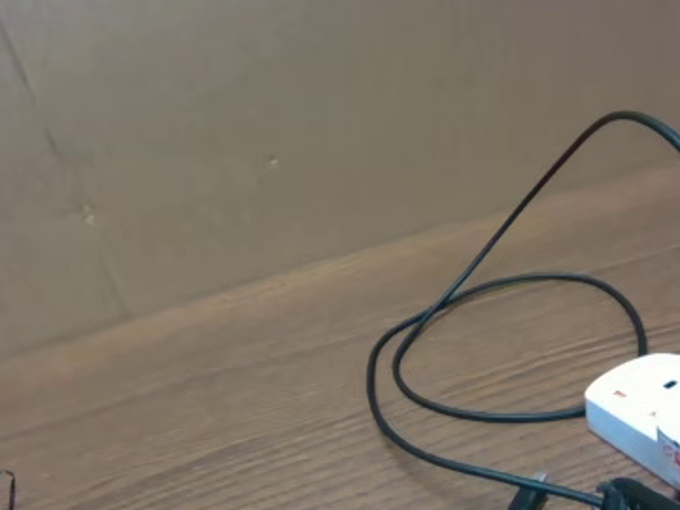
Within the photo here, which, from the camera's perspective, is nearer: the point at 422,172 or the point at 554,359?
the point at 554,359

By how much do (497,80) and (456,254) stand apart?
6.83 inches

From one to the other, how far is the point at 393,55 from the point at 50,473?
0.458 metres

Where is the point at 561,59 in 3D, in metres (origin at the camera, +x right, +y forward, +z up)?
(0.210, 0.603, 0.185)

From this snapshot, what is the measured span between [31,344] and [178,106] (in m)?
0.305

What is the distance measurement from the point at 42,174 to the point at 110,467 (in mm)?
306

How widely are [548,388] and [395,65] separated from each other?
33.9 centimetres

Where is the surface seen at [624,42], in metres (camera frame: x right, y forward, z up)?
(0.269, 0.605, 0.201)

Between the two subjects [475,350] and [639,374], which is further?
[475,350]

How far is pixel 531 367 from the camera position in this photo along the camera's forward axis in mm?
402

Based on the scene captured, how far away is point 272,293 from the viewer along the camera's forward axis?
0.602 m

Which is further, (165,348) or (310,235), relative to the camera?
(310,235)

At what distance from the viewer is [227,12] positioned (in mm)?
549

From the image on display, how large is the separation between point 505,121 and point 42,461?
0.512 meters

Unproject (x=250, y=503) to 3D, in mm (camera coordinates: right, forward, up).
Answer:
(-53, 353, -147)

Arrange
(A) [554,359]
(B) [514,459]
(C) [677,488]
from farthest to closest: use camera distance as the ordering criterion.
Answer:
(A) [554,359] > (B) [514,459] > (C) [677,488]

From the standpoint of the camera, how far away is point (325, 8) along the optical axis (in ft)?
1.832

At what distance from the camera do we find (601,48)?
0.605 metres

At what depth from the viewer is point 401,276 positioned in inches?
22.24

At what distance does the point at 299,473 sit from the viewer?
0.366 m

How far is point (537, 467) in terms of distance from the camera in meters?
0.325

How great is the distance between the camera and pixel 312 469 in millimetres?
365

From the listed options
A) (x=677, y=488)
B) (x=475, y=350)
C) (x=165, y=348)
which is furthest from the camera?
(x=165, y=348)
